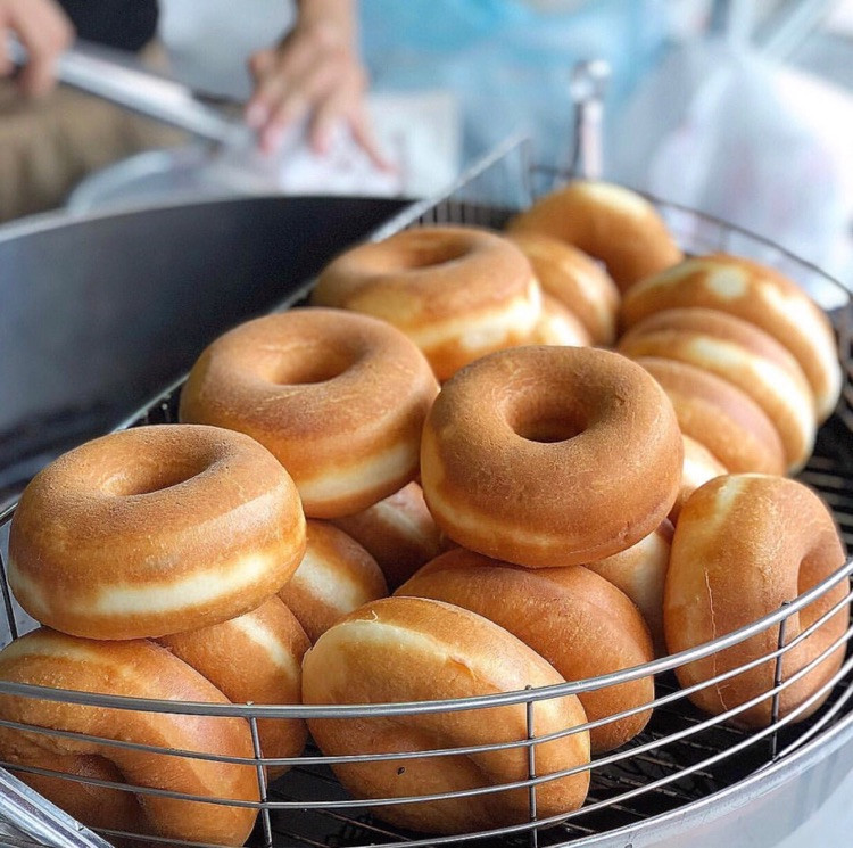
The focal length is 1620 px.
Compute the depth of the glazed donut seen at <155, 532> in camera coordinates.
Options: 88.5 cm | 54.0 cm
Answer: 54.0 cm
